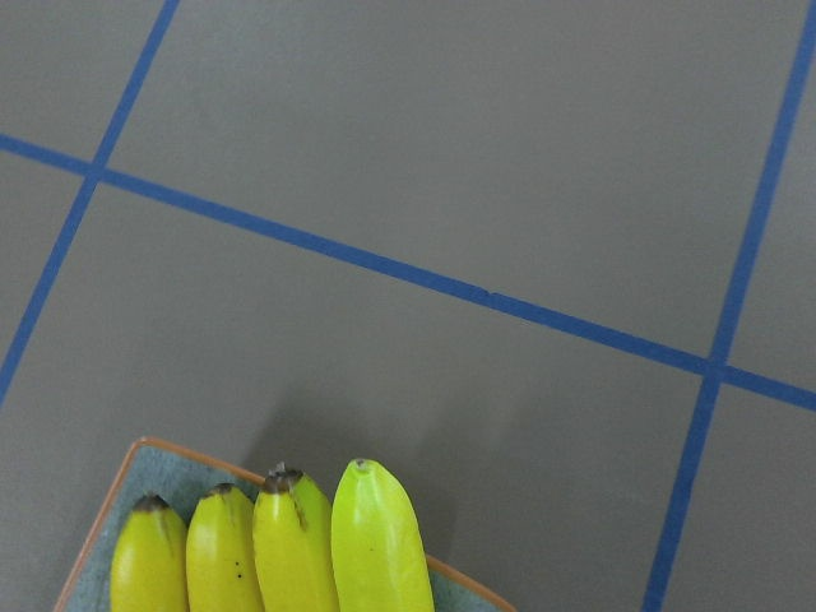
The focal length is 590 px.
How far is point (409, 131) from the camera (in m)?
0.38
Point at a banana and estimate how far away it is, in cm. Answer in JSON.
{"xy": [148, 553], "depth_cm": 27.4}
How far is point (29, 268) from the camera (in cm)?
38.6
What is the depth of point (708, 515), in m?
0.32
